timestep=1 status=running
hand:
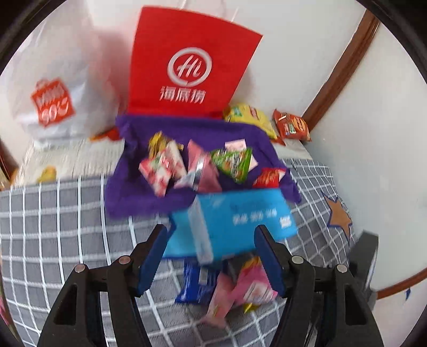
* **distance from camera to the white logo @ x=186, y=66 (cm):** 25.1
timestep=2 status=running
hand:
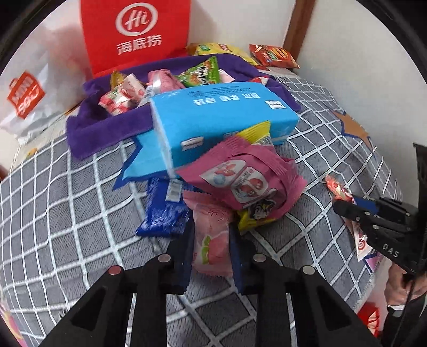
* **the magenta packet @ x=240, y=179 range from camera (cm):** 10.4
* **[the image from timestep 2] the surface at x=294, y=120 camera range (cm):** 16.2
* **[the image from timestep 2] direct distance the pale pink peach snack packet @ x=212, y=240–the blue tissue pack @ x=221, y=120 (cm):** 10.1
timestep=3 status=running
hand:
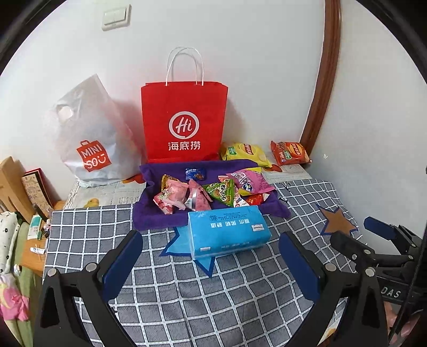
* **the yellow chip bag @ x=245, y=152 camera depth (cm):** 57.8
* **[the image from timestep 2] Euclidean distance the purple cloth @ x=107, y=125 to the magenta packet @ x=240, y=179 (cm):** 16.9
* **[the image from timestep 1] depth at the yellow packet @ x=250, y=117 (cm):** 43.9
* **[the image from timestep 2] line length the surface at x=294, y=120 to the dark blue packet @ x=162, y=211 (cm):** 16.9
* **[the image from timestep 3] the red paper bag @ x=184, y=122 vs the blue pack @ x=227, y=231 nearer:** blue pack
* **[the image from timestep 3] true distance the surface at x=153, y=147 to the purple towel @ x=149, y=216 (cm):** 22.0
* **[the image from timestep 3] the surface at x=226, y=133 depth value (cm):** 59.7
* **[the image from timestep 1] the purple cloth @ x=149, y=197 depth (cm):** 21.1
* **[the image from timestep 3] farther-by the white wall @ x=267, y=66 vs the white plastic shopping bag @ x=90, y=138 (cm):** 11.6
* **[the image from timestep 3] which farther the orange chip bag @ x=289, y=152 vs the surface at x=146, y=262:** orange chip bag @ x=289, y=152
